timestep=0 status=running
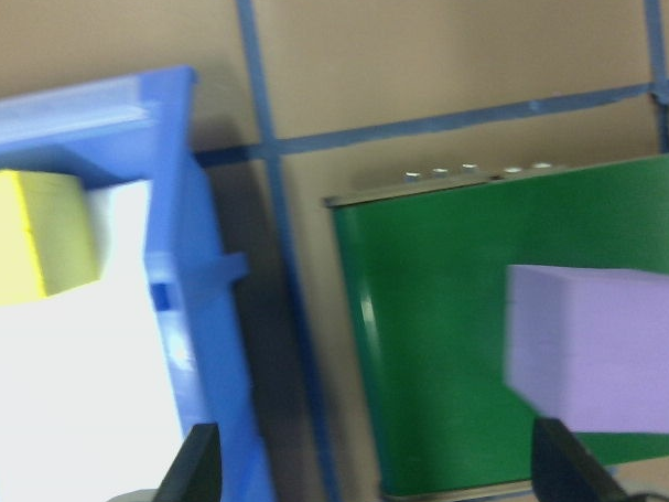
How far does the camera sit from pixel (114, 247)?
30.3 centimetres

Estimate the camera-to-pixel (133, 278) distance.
30.5 centimetres

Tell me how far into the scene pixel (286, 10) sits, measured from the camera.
31.5 centimetres

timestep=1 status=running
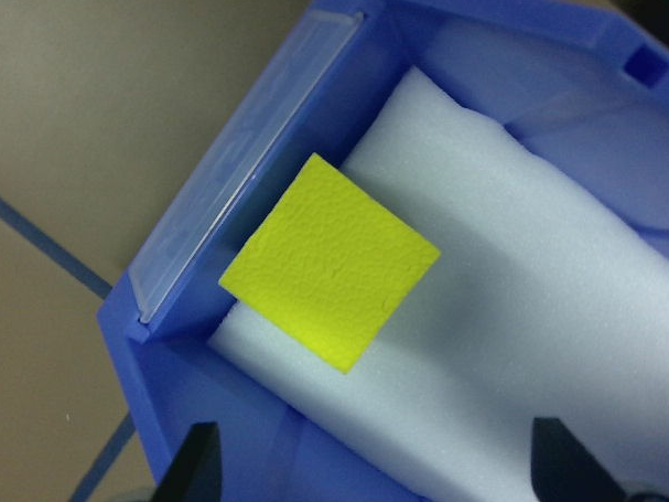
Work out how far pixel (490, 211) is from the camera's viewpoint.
24.8 centimetres

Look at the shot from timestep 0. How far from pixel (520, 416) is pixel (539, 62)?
21.1 centimetres

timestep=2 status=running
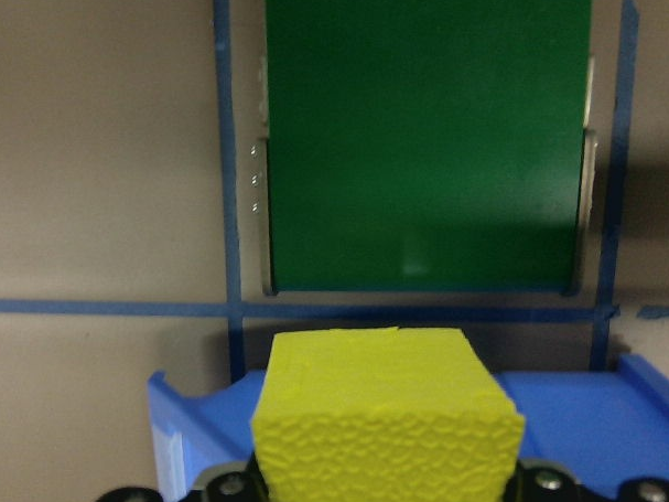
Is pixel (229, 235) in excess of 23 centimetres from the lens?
Yes

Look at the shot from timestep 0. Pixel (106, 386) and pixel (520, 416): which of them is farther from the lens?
Pixel (106, 386)

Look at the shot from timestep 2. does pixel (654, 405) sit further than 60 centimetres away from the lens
No

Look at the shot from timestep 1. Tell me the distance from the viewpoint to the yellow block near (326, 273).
19.1 centimetres

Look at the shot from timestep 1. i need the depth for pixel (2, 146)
28.3 centimetres

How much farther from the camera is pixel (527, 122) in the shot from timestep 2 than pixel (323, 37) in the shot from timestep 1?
3.4 centimetres

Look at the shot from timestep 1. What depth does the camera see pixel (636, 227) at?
23.6 centimetres

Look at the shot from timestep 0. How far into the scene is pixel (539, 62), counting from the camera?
31.5 centimetres

